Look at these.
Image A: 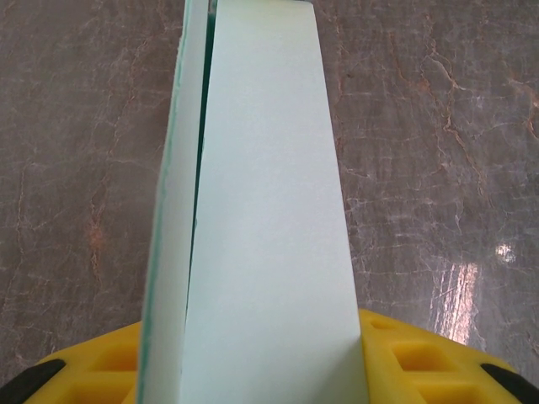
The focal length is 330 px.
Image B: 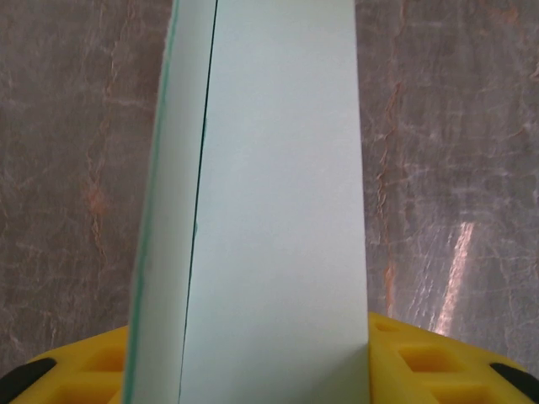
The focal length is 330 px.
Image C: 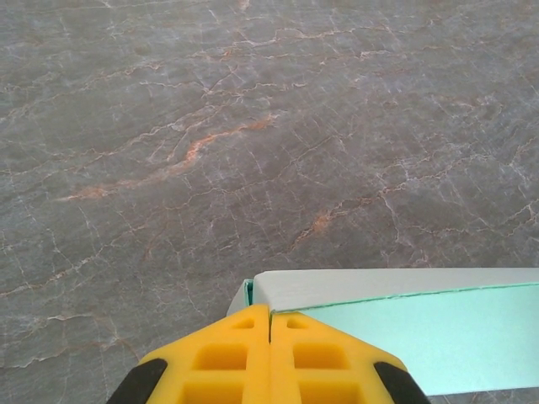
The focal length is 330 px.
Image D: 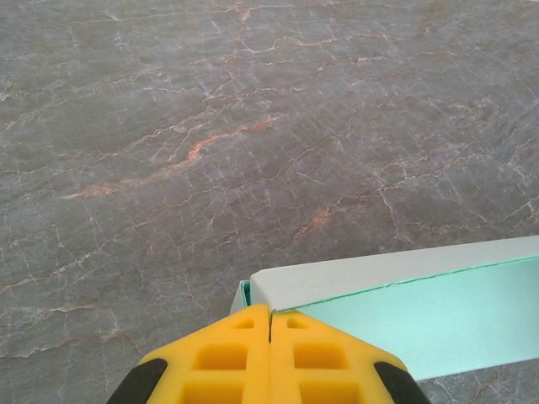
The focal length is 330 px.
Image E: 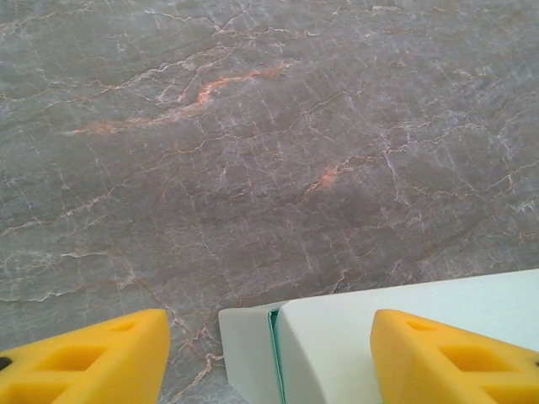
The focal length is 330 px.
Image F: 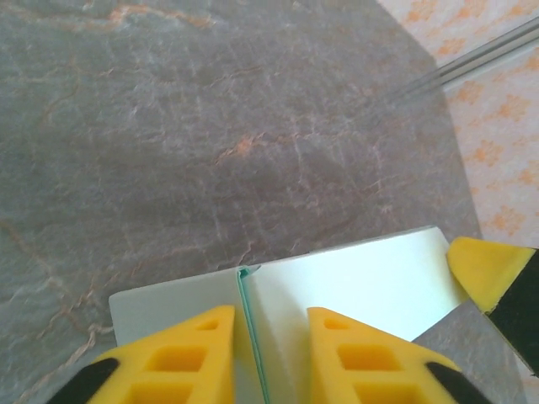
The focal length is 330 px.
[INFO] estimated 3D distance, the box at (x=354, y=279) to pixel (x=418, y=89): 559 mm
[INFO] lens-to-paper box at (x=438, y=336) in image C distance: 119 mm
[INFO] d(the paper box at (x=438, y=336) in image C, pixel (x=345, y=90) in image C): 256 mm
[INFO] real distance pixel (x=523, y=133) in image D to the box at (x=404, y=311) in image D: 329 mm
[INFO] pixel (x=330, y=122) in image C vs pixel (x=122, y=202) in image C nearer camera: pixel (x=122, y=202) in image C
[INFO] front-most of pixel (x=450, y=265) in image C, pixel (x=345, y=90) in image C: pixel (x=450, y=265) in image C
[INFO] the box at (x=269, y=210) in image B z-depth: 73 mm
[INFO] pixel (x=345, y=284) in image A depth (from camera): 77 mm
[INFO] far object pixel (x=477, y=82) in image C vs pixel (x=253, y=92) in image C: pixel (x=477, y=82) in image C
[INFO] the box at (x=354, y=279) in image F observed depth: 116 mm
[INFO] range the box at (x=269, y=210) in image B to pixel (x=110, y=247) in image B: 139 mm
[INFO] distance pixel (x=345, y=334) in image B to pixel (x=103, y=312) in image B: 149 mm
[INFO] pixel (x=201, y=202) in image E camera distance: 222 mm
